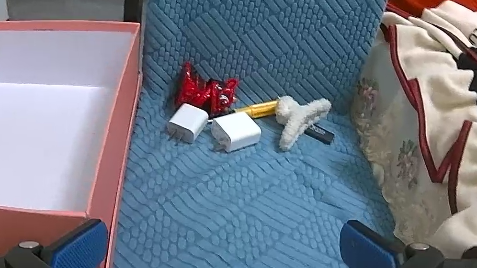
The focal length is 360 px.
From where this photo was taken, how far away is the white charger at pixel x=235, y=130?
From where the picture was taken, the white charger at pixel x=235, y=130 is about 49.3 centimetres away.
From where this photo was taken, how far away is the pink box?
From where the picture was taken, the pink box is about 43.5 centimetres away.
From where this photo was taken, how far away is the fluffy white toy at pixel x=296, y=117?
From where the picture was taken, the fluffy white toy at pixel x=296, y=117 is about 51.7 centimetres away.
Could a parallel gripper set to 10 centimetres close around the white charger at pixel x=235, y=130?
Yes
